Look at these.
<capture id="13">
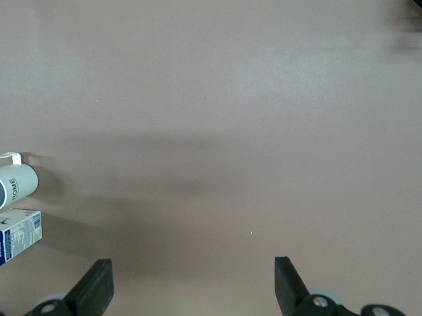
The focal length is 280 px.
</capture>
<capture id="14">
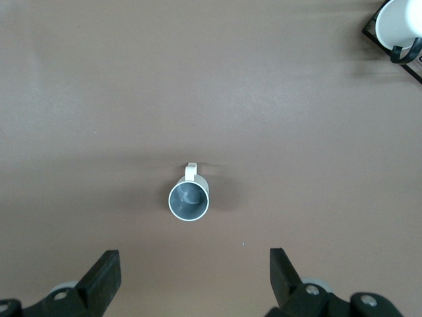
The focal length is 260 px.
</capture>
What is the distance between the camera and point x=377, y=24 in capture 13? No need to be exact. 51 centimetres
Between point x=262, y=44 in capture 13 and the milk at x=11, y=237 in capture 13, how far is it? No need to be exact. 63 centimetres
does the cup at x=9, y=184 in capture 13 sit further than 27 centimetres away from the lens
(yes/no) Yes
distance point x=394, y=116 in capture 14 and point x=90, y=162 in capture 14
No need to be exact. 71 centimetres
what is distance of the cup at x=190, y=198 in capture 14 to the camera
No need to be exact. 60 centimetres
